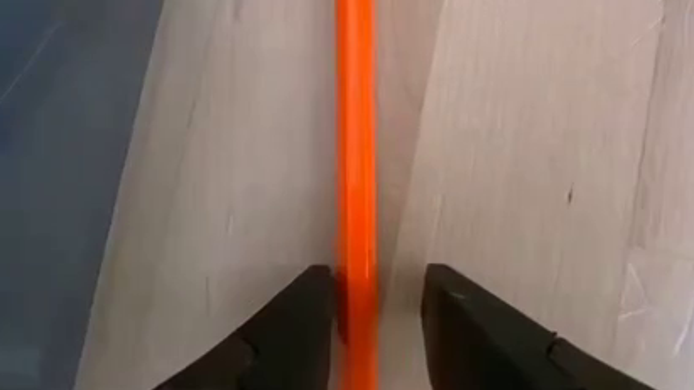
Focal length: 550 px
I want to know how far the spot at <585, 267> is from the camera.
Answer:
101 mm
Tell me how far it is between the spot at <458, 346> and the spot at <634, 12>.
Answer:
71 mm
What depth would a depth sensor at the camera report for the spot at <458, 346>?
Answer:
87 mm
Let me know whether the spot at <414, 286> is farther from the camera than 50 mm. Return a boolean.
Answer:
true
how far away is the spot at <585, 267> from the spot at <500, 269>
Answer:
16 mm
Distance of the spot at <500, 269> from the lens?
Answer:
101 mm
